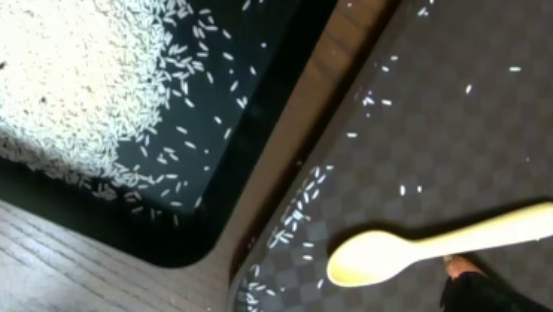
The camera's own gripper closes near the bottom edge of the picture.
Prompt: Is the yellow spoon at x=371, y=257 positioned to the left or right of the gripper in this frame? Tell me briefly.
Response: Right, judging by the image.

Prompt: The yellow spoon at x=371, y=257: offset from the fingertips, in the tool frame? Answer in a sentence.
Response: It's 0.100 m right, 0.131 m down and 0.163 m forward in the gripper's frame.

